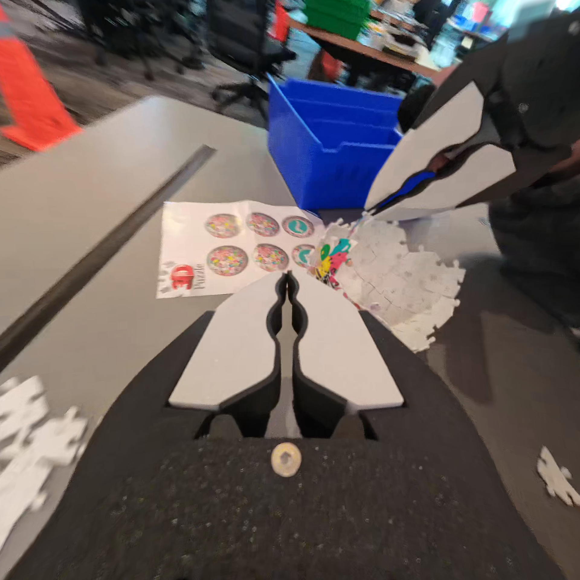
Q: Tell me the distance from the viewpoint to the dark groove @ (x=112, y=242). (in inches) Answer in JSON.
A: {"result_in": 10.2}
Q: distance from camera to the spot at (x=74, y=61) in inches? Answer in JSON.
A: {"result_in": 78.0}
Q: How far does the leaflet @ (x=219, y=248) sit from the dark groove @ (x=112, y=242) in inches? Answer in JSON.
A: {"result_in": 4.3}
